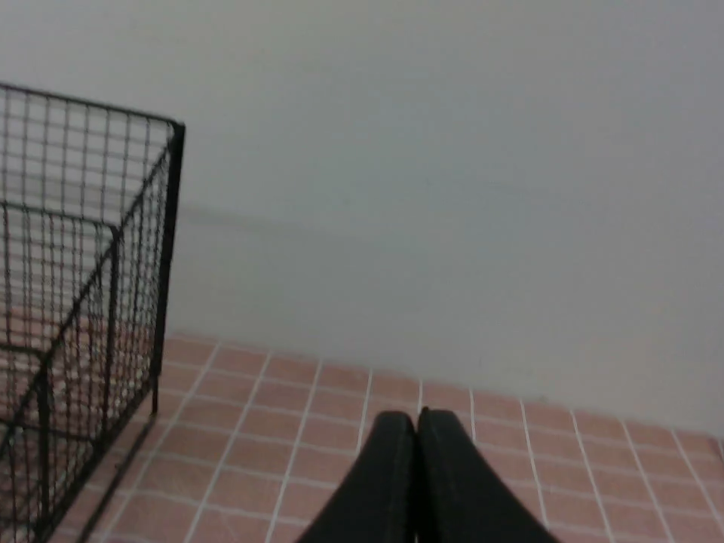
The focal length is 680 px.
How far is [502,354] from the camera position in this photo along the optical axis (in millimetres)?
639

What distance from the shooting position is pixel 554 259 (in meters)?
0.589

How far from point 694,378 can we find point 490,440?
0.206 m

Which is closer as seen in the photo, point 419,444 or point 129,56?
point 419,444

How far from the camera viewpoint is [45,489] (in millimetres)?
364

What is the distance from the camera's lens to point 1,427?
0.510 meters

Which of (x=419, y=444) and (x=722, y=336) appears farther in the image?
(x=722, y=336)

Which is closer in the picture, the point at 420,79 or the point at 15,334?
the point at 420,79

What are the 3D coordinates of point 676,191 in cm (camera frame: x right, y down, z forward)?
(25.7, -6.6, 55.0)

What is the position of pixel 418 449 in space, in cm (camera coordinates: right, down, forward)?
(0.8, 2.6, 9.8)

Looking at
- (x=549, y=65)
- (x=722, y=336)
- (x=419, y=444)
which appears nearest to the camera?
(x=419, y=444)

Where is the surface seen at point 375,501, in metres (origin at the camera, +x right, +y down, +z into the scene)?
(0.002, 0.028, 0.084)

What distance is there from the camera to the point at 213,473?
19.78 inches

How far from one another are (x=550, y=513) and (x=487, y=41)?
1.197 feet

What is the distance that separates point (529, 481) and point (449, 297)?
173mm

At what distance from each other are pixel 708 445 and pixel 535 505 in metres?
0.225

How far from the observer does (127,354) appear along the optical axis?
1.737 feet

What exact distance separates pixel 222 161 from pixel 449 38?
0.213m

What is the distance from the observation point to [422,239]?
0.598m

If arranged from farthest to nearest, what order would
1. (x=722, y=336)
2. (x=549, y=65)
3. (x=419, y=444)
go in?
(x=722, y=336), (x=549, y=65), (x=419, y=444)

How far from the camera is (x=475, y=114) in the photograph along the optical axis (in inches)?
21.41

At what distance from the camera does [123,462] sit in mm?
497

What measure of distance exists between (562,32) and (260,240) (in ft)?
1.002
